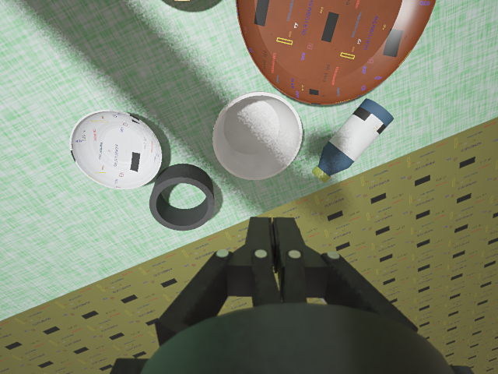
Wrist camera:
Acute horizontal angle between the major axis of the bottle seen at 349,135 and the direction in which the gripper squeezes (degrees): 53
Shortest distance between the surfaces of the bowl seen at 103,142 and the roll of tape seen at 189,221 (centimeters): 0.9
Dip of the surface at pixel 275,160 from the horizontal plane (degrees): 76
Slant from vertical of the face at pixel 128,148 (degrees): 90
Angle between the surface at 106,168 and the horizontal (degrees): 39
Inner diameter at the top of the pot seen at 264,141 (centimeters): 11.4
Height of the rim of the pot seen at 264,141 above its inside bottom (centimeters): 5.3
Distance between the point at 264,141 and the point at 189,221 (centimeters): 17.5
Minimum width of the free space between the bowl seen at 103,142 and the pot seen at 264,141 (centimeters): 7.3
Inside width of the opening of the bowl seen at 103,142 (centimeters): 11.0
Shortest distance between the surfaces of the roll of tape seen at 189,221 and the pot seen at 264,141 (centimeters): 4.2
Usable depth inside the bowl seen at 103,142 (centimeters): 2.9
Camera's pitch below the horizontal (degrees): 59
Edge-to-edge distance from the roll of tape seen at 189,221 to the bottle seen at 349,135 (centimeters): 16.2
